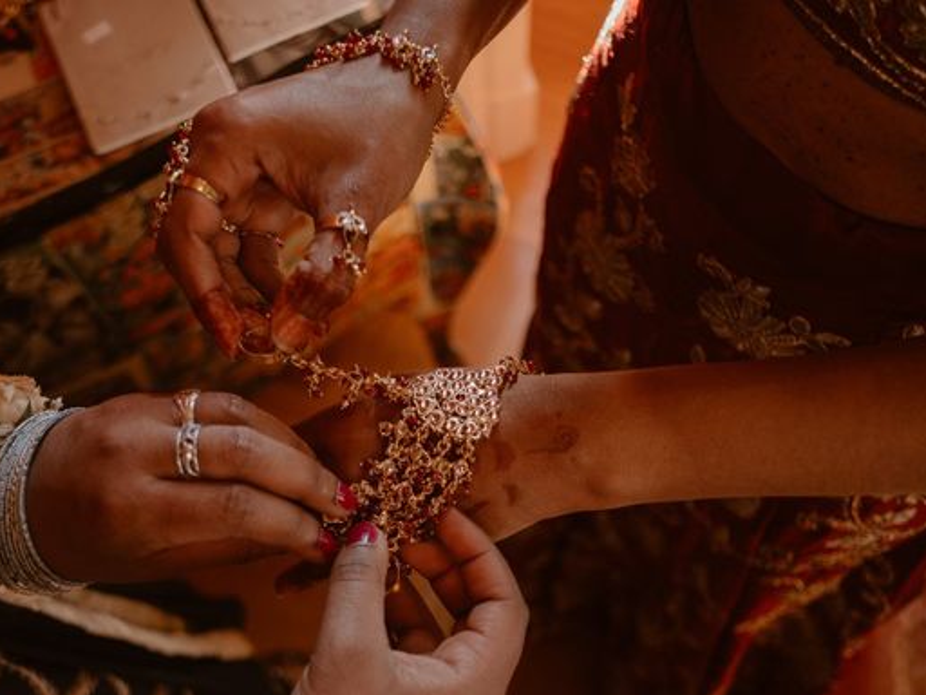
- distance from the silver bangle near [11, 514] to the surface at [400, 85]?
a: 517 mm b: 243 mm
- b
- distance from the surface at [680, 102] to the surface at [874, 19]?
a: 204 mm b: 98 mm
- b
- depth from camera for the silver bangle near [11, 514]
a: 1084 mm b: 534 mm
- b
- Work out whether the surface at [874, 19] or the surface at [680, 102] is the more distant one.
a: the surface at [874, 19] b: the surface at [680, 102]
- b
